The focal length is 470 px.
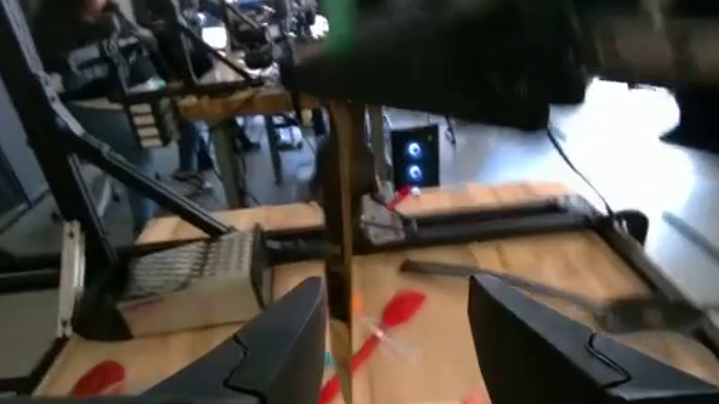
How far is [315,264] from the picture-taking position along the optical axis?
26.73 inches

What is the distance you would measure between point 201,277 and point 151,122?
4.446 feet

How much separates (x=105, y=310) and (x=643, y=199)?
2554mm

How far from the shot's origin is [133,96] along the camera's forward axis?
1707 mm

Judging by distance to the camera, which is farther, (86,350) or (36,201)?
(36,201)

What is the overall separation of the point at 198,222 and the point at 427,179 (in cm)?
180.5

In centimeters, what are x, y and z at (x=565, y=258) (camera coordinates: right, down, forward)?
(28.0, 7.7, 63.1)

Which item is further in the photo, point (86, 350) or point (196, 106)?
point (196, 106)

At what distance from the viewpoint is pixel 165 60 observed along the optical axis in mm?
1771

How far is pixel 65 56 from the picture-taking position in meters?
1.511

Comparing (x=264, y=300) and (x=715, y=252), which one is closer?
(x=264, y=300)

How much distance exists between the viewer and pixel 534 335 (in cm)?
7.5

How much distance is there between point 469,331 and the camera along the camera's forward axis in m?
0.528

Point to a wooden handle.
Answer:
[338, 254]

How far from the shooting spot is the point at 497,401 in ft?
0.292

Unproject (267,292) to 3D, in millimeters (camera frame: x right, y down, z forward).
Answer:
(-118, 117, 594)

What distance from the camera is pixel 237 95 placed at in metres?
1.638
